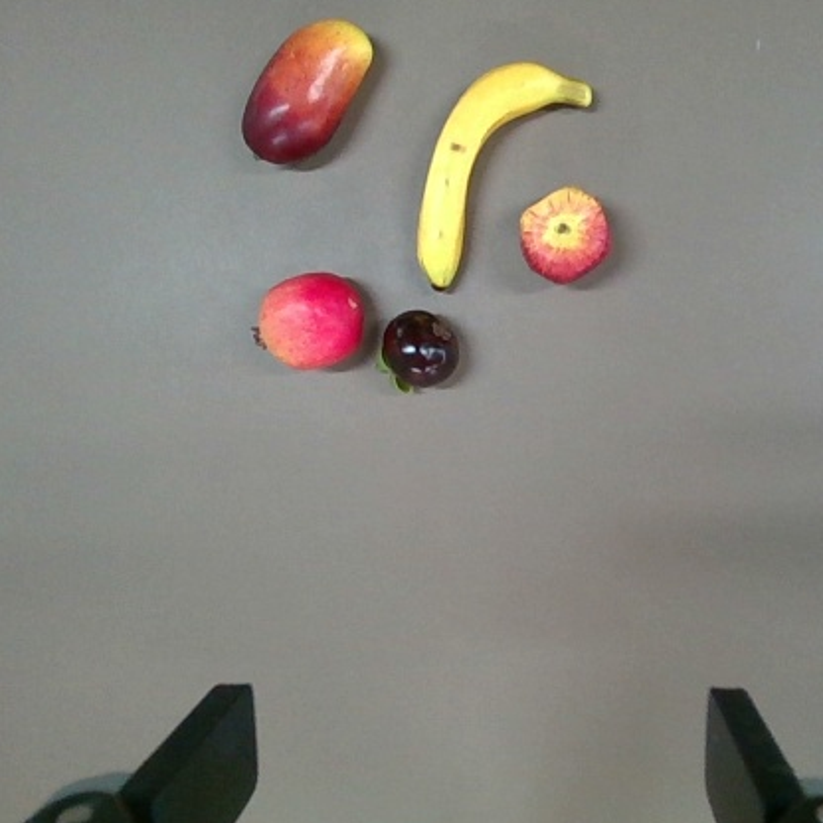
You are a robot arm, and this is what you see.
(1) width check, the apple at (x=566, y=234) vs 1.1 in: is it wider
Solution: yes
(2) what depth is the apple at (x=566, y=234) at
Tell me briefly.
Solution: The camera sees the apple at (x=566, y=234) at a depth of 55.6 cm.
